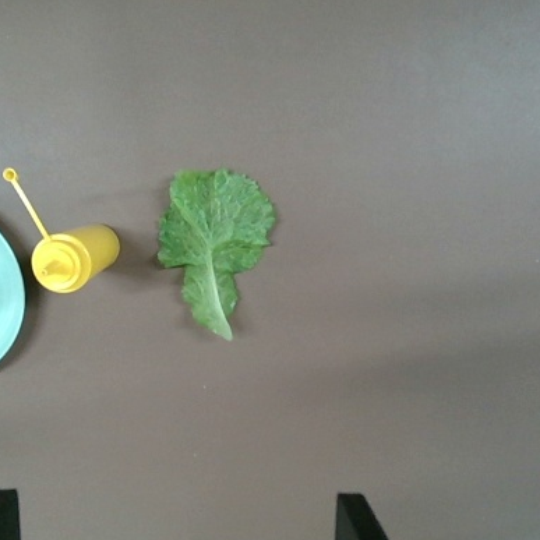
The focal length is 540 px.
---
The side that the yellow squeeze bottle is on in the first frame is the left.
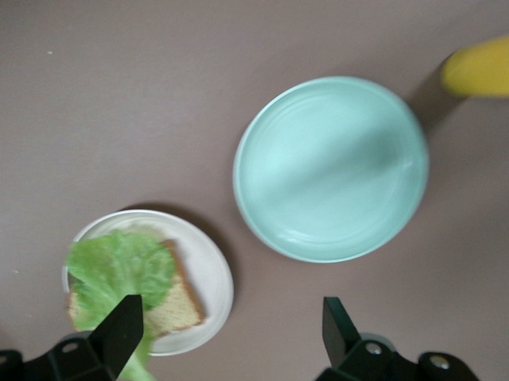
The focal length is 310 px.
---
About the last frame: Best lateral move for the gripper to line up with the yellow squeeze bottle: right.
